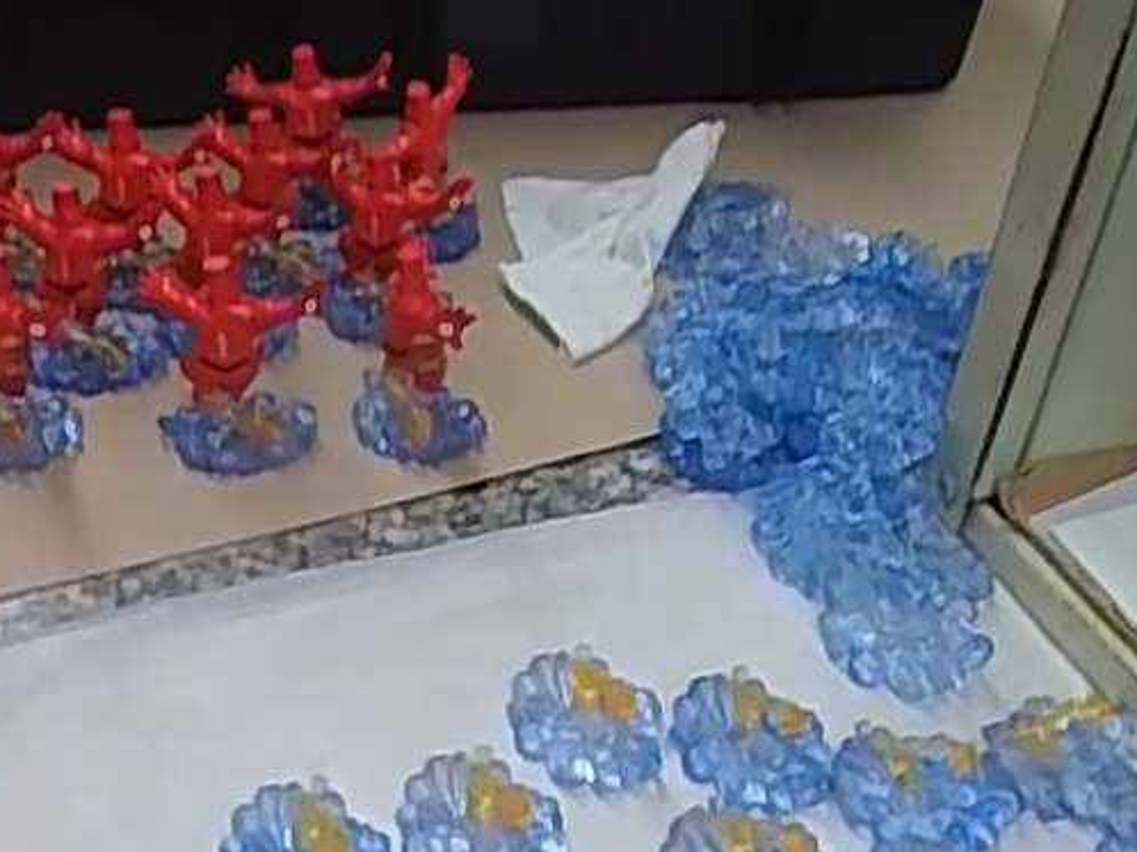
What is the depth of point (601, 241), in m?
0.460
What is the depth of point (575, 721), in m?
0.334
